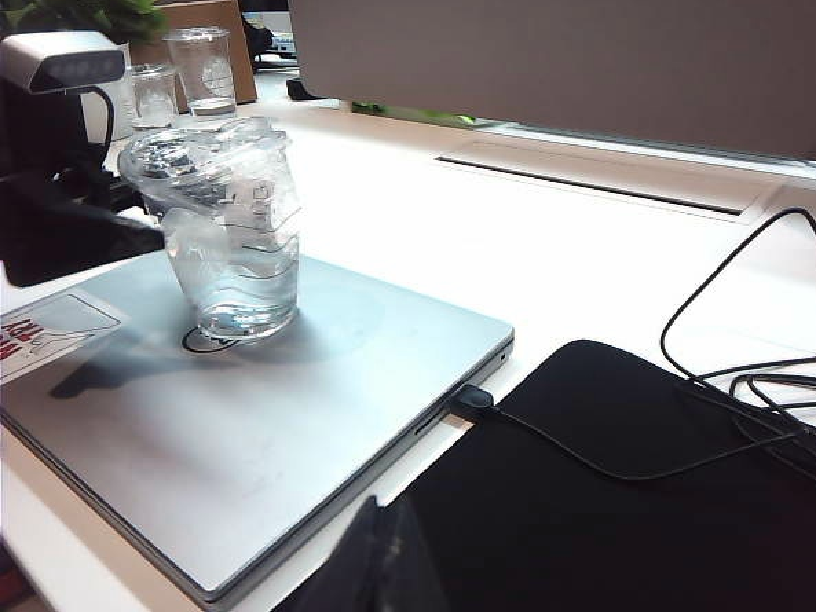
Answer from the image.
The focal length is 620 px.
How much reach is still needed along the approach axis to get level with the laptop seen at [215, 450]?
0.156 m
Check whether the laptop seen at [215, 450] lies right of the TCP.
no
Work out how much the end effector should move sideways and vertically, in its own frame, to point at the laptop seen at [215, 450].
0.110 m to the left and 0.153 m down
